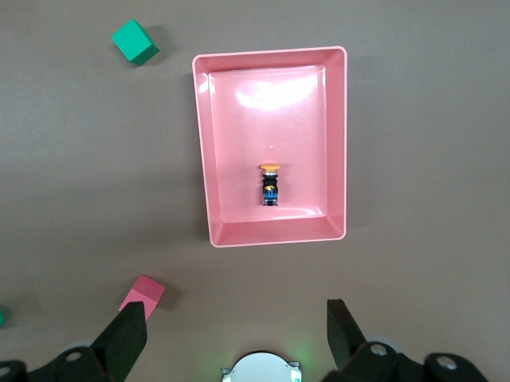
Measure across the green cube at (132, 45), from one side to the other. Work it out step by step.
True span ≈ 5.3 cm
Opposite edges: (122, 53), (147, 34)
Span in the image = √((147 − 122)² + (53 − 34)²) = 31 px
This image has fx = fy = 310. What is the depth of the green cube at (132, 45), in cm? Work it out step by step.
Distance from the camera = focal length × true span ÷ span in the image = 310 × 5.3 ÷ 31 = 53.0 cm
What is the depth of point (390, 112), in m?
0.593
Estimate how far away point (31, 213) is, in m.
0.634
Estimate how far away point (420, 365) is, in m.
0.103
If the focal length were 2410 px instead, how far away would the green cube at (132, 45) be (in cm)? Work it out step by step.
Distance from the camera = focal length × true span ÷ span in the image = 2410 × 5.3 ÷ 31 = 412.0 cm
